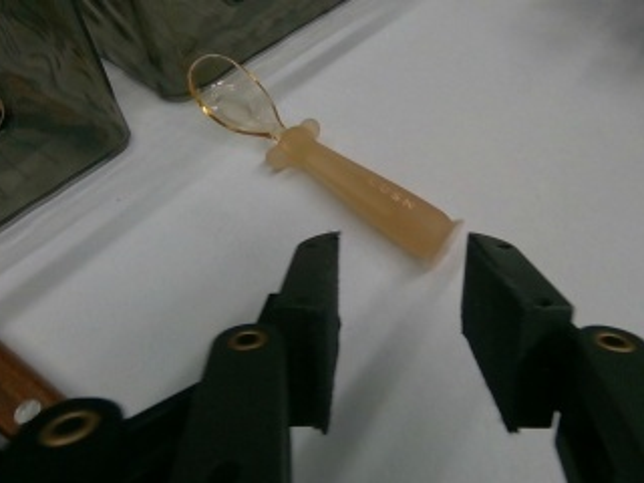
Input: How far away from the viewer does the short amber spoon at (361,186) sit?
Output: 16.0 centimeters
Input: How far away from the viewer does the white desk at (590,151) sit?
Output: 19.1 centimeters
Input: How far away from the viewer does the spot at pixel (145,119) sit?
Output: 19.1 centimeters
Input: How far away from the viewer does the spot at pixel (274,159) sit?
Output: 17.6 centimeters
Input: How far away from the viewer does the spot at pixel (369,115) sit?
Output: 19.8 centimeters
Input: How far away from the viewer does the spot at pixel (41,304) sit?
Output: 14.5 centimeters
